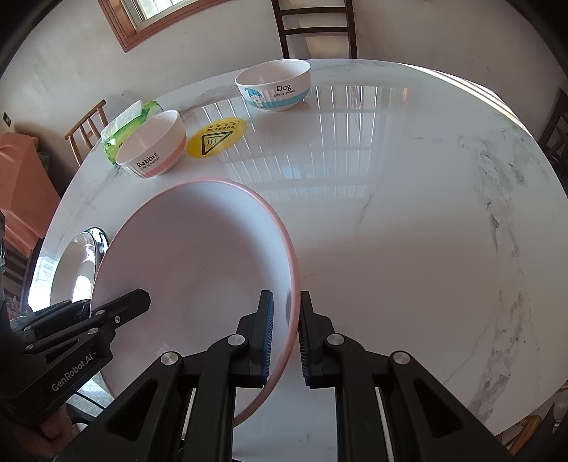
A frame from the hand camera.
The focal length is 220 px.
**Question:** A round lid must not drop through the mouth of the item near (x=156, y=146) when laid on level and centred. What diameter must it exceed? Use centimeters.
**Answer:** 10.7

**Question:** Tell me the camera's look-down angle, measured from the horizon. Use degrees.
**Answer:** 59

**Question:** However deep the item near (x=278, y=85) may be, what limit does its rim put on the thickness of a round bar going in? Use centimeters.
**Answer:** 10.9

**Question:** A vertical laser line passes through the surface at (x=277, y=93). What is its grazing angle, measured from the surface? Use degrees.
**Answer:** 8

